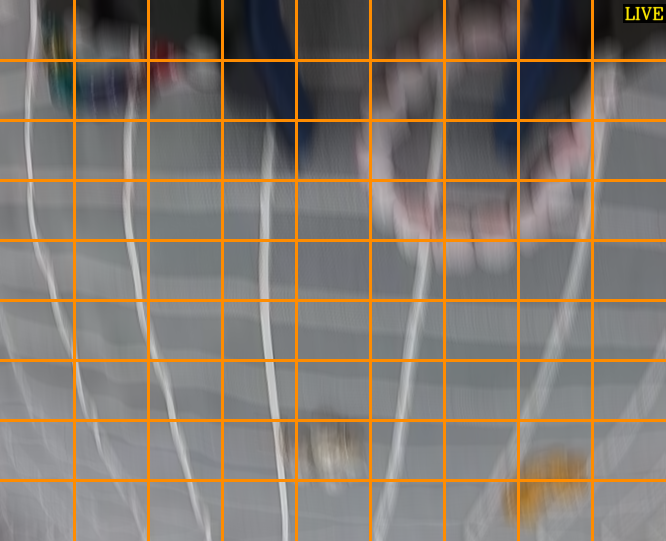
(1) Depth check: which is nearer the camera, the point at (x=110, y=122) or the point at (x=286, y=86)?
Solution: point at (x=286, y=86)
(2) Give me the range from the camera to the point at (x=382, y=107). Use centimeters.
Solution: 11.2
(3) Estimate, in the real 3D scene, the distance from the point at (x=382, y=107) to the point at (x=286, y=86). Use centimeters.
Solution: 3.1
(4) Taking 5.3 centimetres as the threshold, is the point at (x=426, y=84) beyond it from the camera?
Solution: yes
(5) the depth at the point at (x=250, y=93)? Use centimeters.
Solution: 8.8
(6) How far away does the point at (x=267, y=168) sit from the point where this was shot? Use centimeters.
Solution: 12.8
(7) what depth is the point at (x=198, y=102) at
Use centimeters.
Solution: 12.3
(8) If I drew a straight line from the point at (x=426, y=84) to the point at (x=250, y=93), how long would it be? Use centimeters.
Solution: 5.0
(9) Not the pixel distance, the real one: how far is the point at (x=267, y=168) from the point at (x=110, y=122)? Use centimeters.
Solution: 5.8
